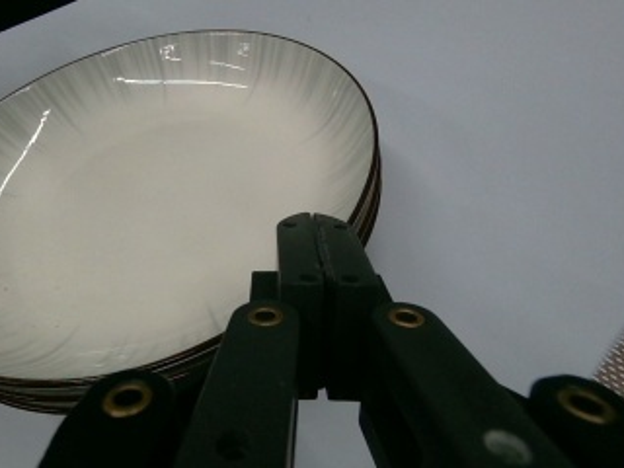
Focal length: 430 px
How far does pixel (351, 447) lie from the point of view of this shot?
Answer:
It's about 129 mm away.
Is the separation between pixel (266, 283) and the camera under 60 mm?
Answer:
No.
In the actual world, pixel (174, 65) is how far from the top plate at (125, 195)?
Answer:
Roughly 74 mm.
